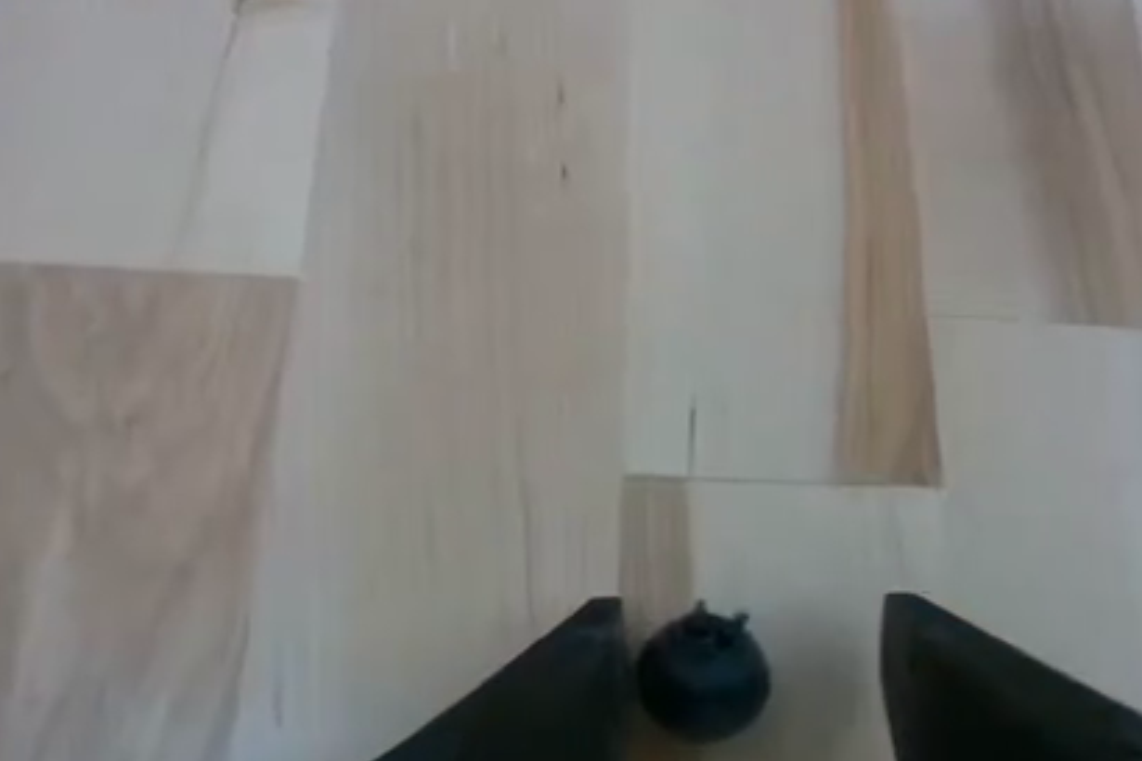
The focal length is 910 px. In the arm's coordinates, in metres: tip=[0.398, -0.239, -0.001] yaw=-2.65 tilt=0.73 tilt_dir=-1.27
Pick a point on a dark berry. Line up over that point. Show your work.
Dark berry: pixel (703, 675)
Spot straight below the gripper: (747, 637)
Gap right in the image: about -0.006 m
Gap up in the image: about -0.006 m
Image right, in the arm's axes = (cos(yaw), sin(yaw)) = (cos(-2.65), sin(-2.65)) = (-0.882, -0.472)
Image up, in the arm's axes = (-sin(yaw), cos(yaw)) = (0.472, -0.882)
Move = gap right * image right + gap up * image up = -0.006 * (-0.882, -0.472) + (-0.006) * (0.472, -0.882) = (0.002, 0.008) m
Target = tip + move = (0.398, -0.239) + (0.002, 0.008) = (0.400, -0.231) m
Distance to move = sqrt(0.002^2 + 0.008^2) = 0.008 m
Already lined up (within 0.02 m)? 0.008 < 0.02, so yes
